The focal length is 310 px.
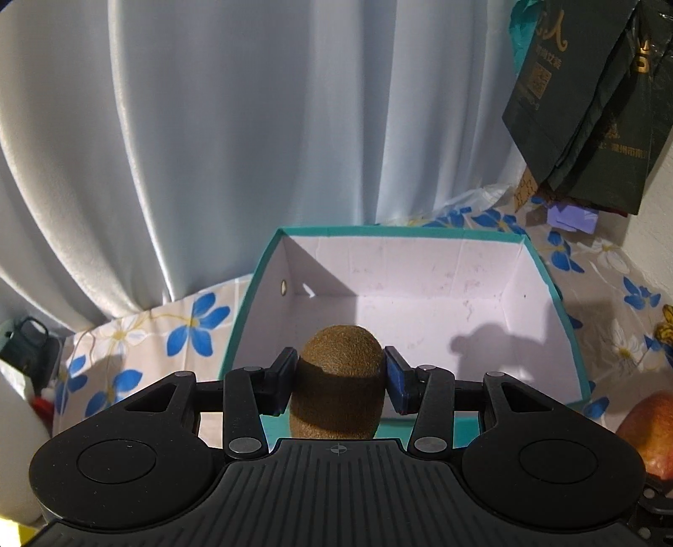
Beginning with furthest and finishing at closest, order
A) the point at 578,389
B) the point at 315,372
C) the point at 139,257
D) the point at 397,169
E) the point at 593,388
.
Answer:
the point at 397,169 > the point at 139,257 > the point at 593,388 > the point at 578,389 > the point at 315,372

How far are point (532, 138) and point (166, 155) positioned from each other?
0.450 meters

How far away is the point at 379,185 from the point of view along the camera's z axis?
48.1cm

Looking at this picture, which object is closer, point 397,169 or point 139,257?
point 139,257

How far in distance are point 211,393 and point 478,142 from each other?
1.794ft

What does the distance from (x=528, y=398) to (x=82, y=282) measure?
0.472m

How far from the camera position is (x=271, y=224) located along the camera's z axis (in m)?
0.437

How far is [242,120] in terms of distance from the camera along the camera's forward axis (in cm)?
31.9

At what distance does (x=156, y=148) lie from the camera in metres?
0.272

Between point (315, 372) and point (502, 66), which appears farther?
point (502, 66)

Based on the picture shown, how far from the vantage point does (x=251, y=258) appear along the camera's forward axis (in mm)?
449

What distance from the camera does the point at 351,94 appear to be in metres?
0.351

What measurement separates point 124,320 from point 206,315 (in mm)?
147

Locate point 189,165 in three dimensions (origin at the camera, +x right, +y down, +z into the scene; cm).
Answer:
(-16.6, -12.6, 31.2)

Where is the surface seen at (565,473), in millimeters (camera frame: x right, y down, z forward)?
(47, 40, 42)

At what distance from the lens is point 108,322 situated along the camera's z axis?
1.326ft

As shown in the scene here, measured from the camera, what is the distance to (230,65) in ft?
0.877

